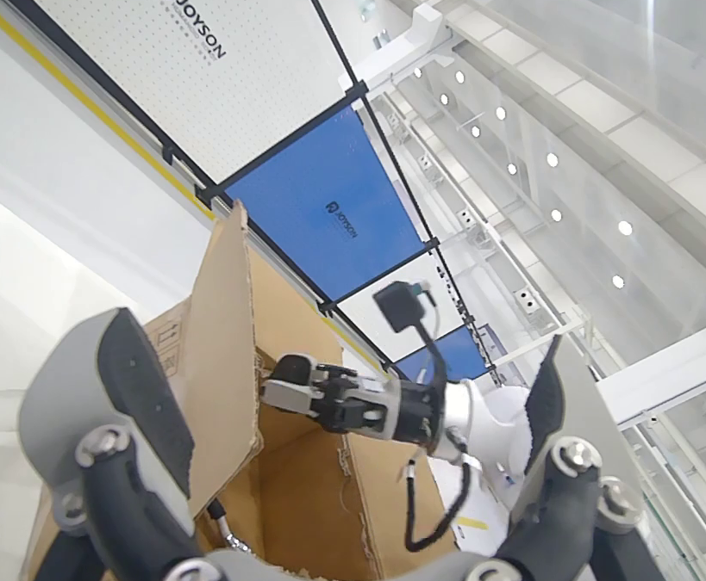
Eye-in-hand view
- Looking at this photo, what's the depth of the spot at pixel (321, 352)? Report lengths in feet.
- 2.0 feet
- If you stretched a string from the spot at pixel (169, 55) straight to the spot at pixel (321, 352), how long would it be? Report lengths in feet.
- 6.6 feet
- the spot at pixel (478, 70) further than 16 feet from cam
- Yes
- What is the depth value of the spot at pixel (690, 27)? Report lengths in feet.
- 19.0 feet
- Along the viewing direction, how far away is the spot at pixel (603, 168)? Report lengths in feet.
- 25.3 feet
- Compute the depth of the spot at pixel (150, 167) in camera coordinates. Report lengths in feet.
- 7.0 feet
- Estimate the camera's range to the spot at pixel (169, 55). Report lengths in feet.
- 6.5 feet
